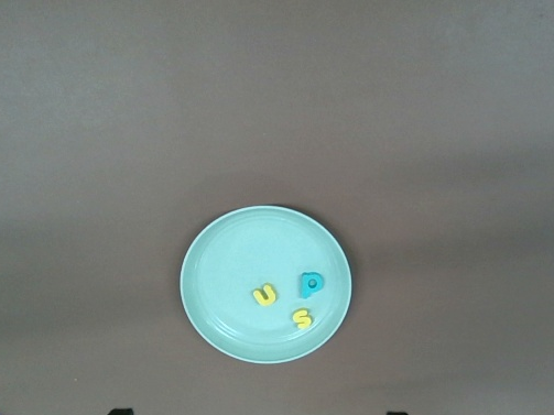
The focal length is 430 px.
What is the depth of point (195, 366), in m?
0.559
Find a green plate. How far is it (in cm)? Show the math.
Location: (226, 286)
Edge pixels: (180, 285), (351, 285)
Apparent size = 351 - 180 = 171 px
Actual size ~ 19.8 cm
Distance = focal length * actual size / apparent size = 430 * 19.8 / 171 = 49.8 cm
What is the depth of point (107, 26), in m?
0.420
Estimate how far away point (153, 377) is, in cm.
56.5
